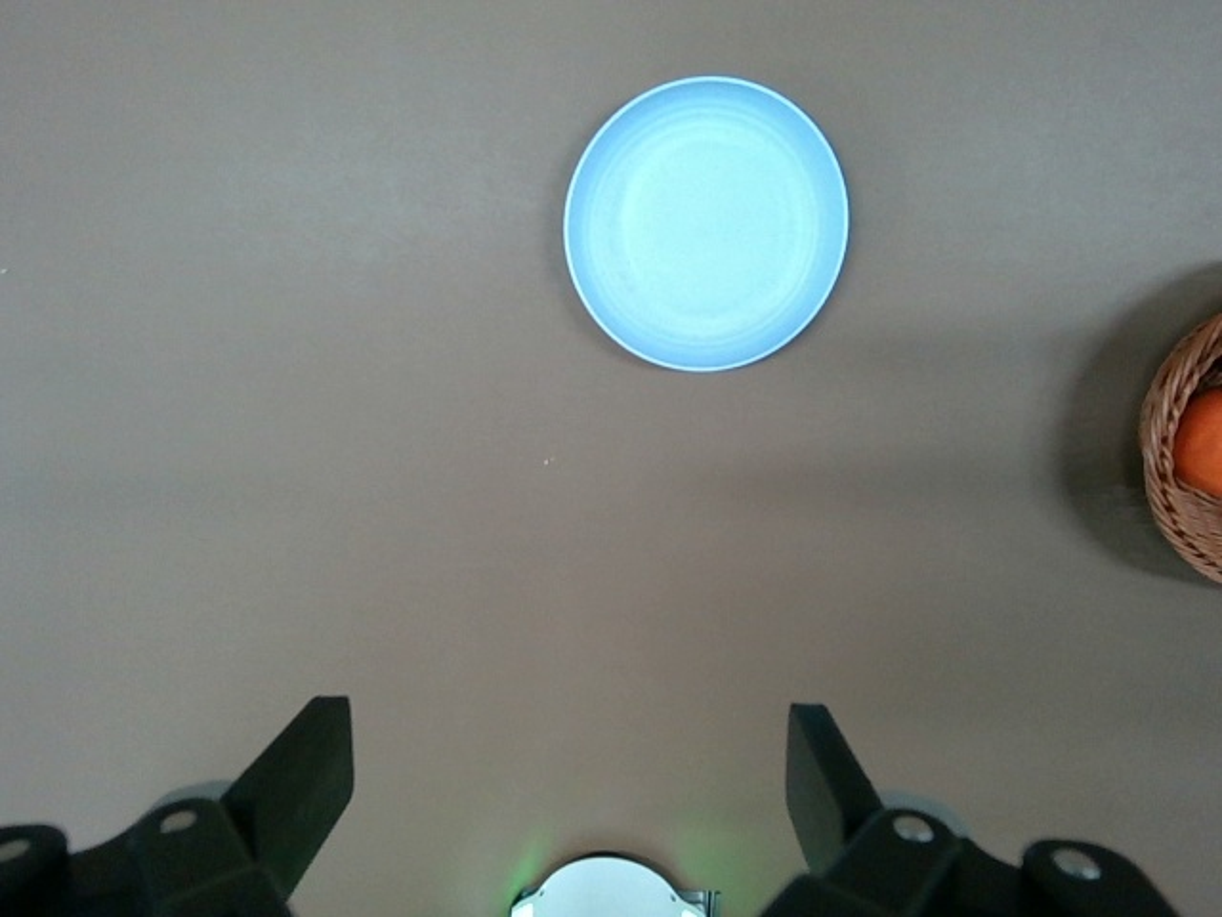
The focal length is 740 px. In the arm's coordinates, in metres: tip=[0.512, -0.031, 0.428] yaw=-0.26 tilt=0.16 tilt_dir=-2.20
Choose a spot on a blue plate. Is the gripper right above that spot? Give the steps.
Blue plate: pixel (707, 211)
Where the gripper would land: (634, 417)
Offset right in the picture ≈ 0.054 m
Offset up in the picture ≈ 0.153 m
Picture right, in the arm's axes = (cos(yaw), sin(yaw)) = (cos(-0.26), sin(-0.26)) = (0.966, -0.257)
Picture up, in the arm's axes = (-sin(yaw), cos(yaw)) = (0.257, 0.966)
Move = offset right * picture right + offset up * picture up = 0.054 * (0.966, -0.257) + 0.153 * (0.257, 0.966) = (0.091, 0.134) m
Goal = tip + move = (0.512, -0.031) + (0.091, 0.134) = (0.603, 0.103) m
Distance to move = sqrt(0.091^2 + 0.134^2) = 0.162 m
Lined up (within 0.02 m)? 0.162 >= 0.02, so no
